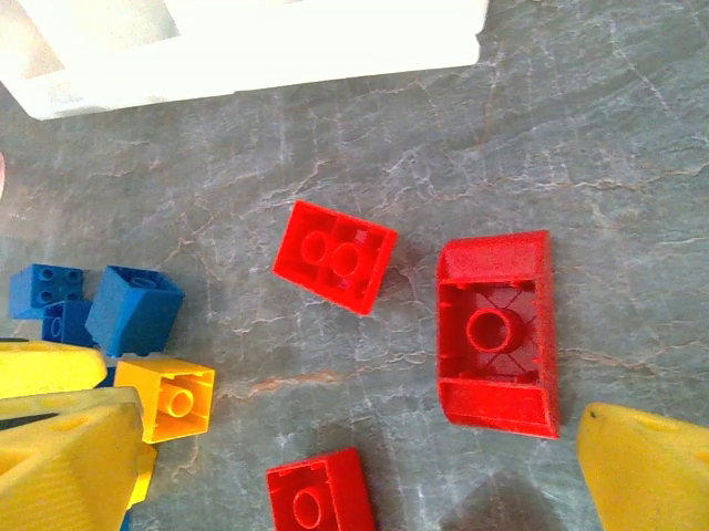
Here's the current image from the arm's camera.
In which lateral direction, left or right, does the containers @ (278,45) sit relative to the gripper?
left
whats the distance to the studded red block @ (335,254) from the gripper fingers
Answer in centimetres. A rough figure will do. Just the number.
8
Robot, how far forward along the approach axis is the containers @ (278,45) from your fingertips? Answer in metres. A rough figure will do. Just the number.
0.12
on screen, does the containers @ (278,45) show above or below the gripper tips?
above
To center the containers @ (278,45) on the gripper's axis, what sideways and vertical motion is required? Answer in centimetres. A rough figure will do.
left by 3, up by 7
